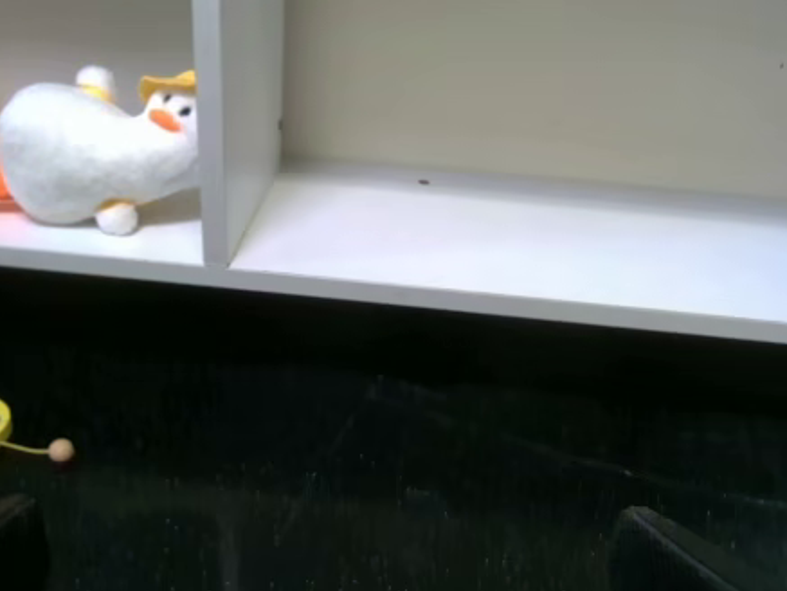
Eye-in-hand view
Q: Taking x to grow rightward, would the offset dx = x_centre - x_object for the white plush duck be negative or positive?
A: positive
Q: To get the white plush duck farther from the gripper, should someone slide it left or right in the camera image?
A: left
